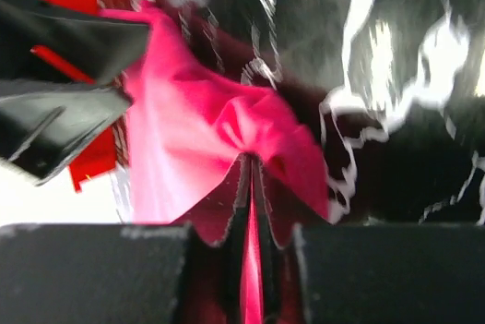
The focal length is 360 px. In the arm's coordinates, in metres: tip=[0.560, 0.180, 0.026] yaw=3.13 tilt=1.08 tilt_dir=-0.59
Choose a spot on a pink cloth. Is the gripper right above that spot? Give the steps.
Pink cloth: at (193, 119)
Spot straight below the gripper: (277, 150)
Gap right in the image ≈ -0.027 m
Gap up in the image ≈ 0.012 m
Image right, in the arm's axes = (cos(yaw), sin(yaw)) = (cos(3.13), sin(3.13)) = (-1.000, 0.012)
Image up, in the arm's axes = (-sin(yaw), cos(yaw)) = (-0.012, -1.000)
Move = gap right × image right + gap up × image up = -0.027 × (-1.000, 0.012) + 0.012 × (-0.012, -1.000) = (0.027, -0.012) m
New position = tip + move = (0.560, 0.180) + (0.027, -0.012) = (0.587, 0.168) m
Distance to move = √(0.027² + (-0.012)²) = 0.030 m
Lined up (within 0.02 m)? 0.030 ≥ 0.02, so no
